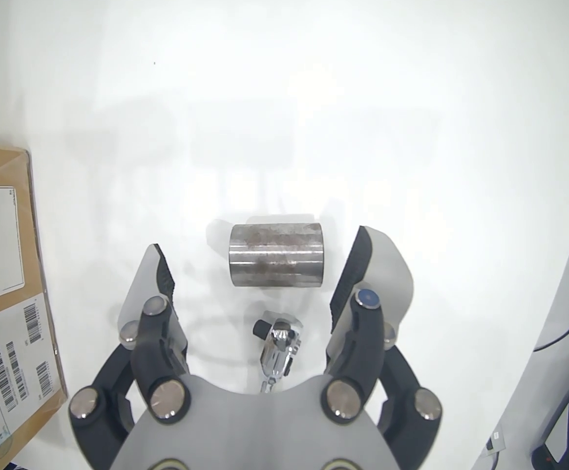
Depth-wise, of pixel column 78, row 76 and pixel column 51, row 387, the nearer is pixel column 78, row 76.
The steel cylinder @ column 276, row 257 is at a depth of 12.4 centimeters.
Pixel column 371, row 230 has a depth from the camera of 10.5 centimeters.
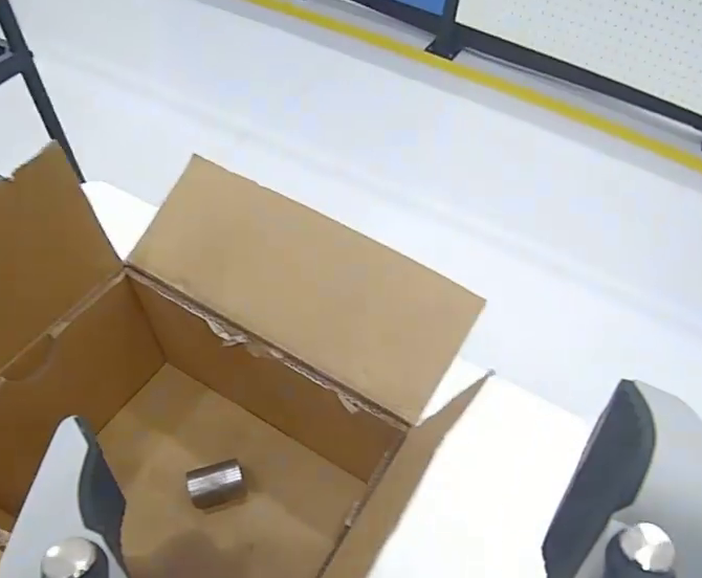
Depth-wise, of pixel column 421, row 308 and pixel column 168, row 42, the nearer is pixel column 421, row 308.
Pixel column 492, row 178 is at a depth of 184.8 centimeters.
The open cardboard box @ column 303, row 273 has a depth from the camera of 43.1 centimeters.
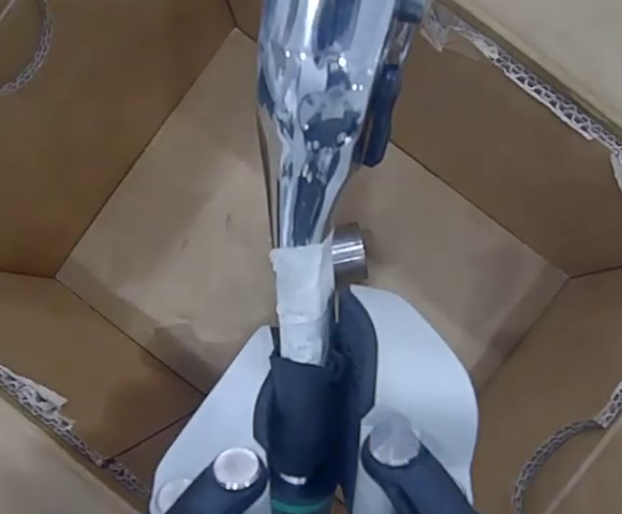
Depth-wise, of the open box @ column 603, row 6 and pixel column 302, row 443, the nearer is pixel column 302, row 443.
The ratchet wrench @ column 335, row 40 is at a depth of 7.0 centimeters.
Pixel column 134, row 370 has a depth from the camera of 31.7 centimeters.
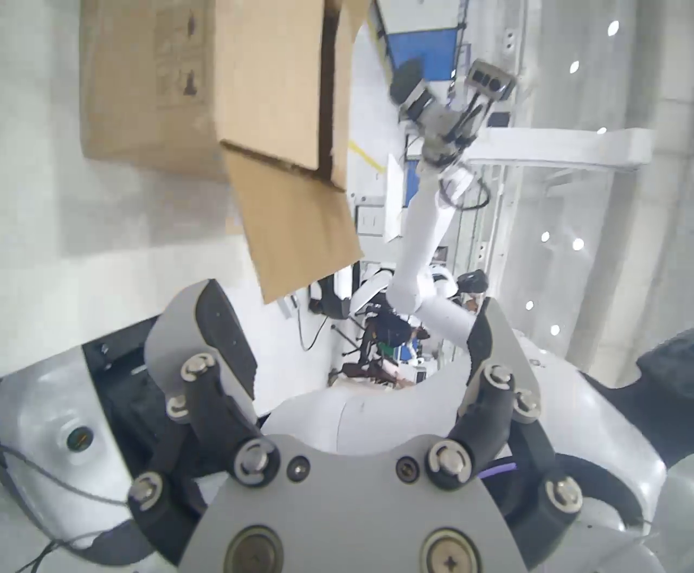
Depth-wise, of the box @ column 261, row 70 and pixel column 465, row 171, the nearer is the box @ column 261, row 70.
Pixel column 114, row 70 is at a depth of 18.8 centimeters.
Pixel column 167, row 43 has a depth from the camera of 16.9 centimeters.
